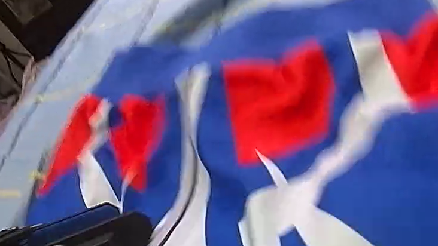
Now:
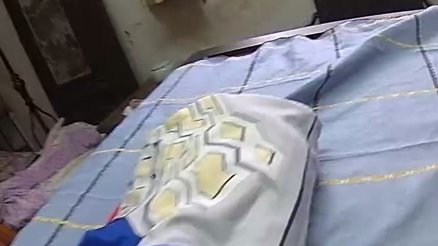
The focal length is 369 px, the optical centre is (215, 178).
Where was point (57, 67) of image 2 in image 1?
[19, 7]
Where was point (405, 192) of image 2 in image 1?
hidden
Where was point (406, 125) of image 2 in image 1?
hidden
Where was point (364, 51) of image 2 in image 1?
out of view
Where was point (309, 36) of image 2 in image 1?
out of view
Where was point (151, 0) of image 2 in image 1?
out of view
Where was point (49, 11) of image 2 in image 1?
out of view
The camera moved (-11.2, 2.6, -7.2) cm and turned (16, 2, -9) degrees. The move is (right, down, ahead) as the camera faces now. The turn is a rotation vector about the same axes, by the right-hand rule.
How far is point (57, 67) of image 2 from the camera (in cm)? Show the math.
In image 1: (19, 7)
Lens distortion: too large to triangulate
Estimated depth ≈ 191.1 cm
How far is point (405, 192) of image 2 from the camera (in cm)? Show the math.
In image 1: hidden, so can't triangulate
Estimated depth ≈ 27.3 cm
